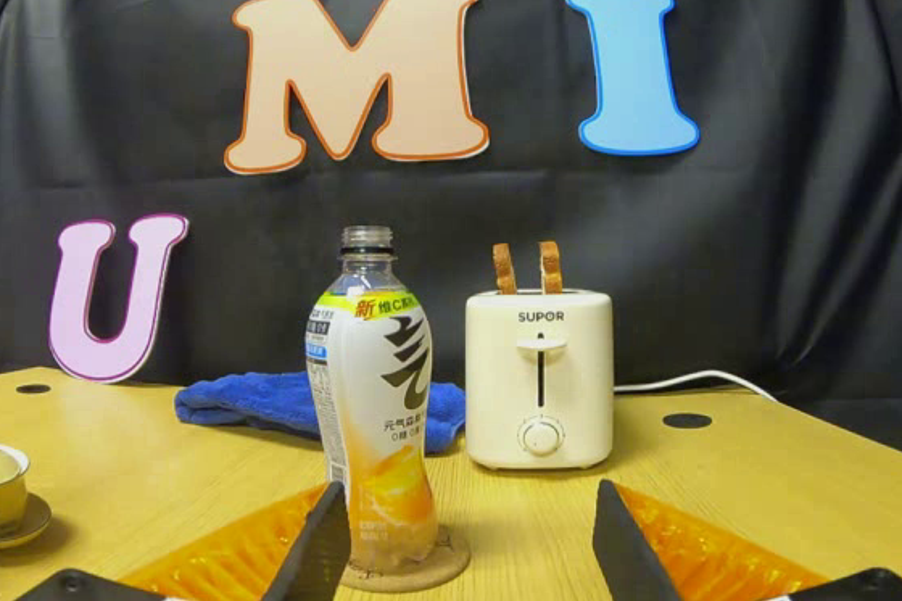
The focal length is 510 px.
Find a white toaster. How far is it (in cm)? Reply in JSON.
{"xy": [538, 334], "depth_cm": 38.7}
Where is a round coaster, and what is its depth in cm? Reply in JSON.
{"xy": [438, 567], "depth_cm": 24.0}
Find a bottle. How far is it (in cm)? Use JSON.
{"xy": [368, 323], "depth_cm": 22.3}
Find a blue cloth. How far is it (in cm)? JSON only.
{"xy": [253, 398], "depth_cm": 45.9}
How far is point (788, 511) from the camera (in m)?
0.270
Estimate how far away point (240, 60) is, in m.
0.637
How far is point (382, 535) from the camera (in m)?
0.224
